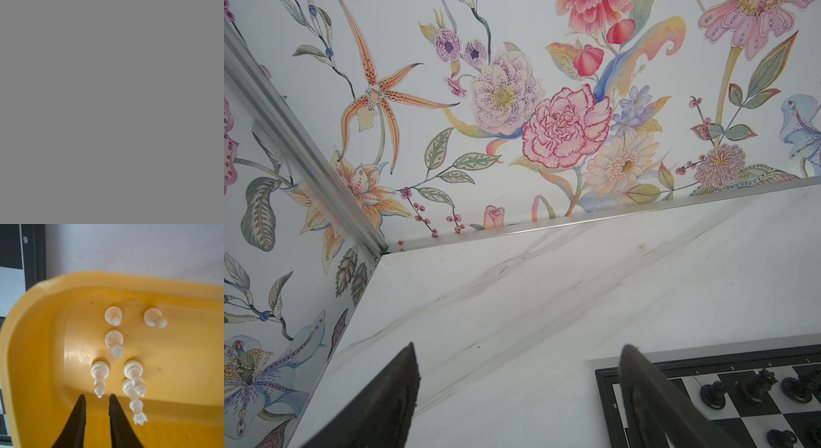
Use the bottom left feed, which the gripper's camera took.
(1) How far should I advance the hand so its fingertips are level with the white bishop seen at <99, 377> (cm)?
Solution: 2.9 centimetres
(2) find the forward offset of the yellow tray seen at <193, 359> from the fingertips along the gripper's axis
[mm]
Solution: 41 millimetres
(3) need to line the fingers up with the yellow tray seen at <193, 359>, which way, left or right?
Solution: Right
